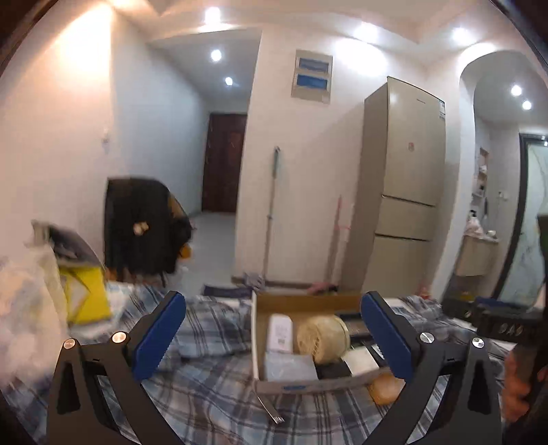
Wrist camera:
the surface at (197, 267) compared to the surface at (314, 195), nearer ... The surface at (314, 195).
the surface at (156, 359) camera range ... 0.07 m.
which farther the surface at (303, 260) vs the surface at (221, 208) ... The surface at (221, 208).
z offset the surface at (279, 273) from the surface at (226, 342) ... 1.53 m.
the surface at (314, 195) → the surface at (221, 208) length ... 3.03 m.
